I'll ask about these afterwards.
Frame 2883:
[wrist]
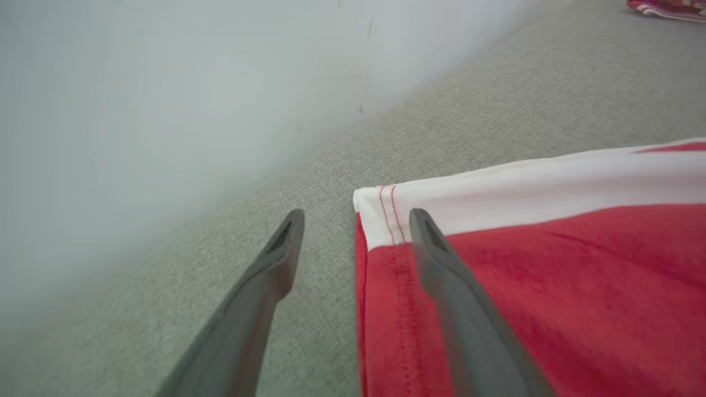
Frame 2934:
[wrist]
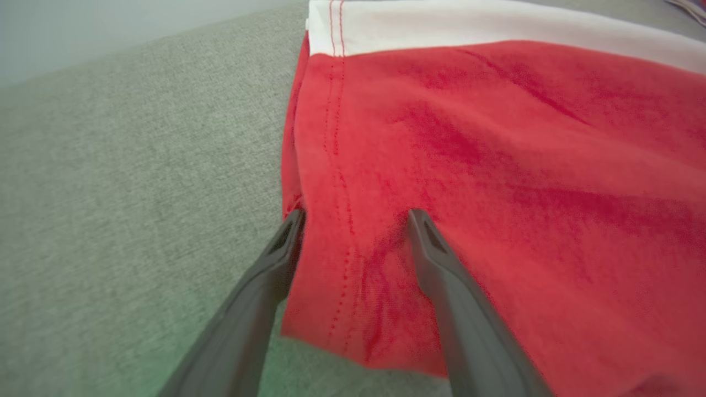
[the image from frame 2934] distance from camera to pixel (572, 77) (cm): 14.0
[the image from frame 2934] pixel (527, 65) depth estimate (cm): 14.3
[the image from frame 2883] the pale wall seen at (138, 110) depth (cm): 19.8
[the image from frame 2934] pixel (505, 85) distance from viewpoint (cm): 14.1
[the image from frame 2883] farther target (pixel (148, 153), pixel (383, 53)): pixel (383, 53)
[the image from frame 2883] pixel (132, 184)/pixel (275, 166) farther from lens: pixel (275, 166)
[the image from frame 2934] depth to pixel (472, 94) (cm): 13.7
